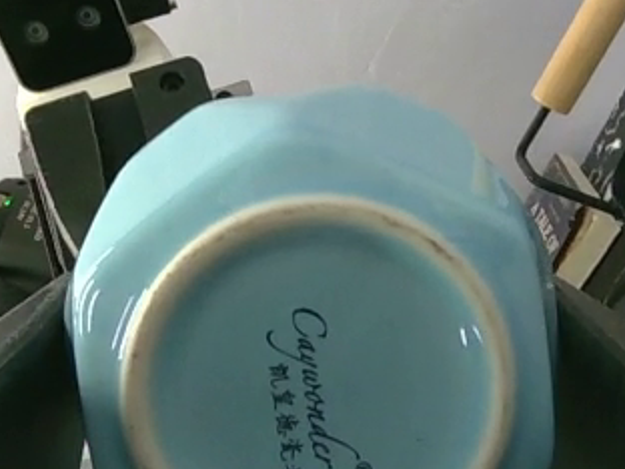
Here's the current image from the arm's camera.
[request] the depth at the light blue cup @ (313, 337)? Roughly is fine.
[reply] 0.09m
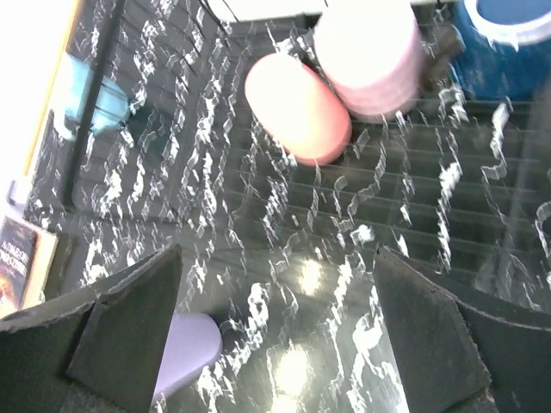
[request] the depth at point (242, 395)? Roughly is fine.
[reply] 0.39m
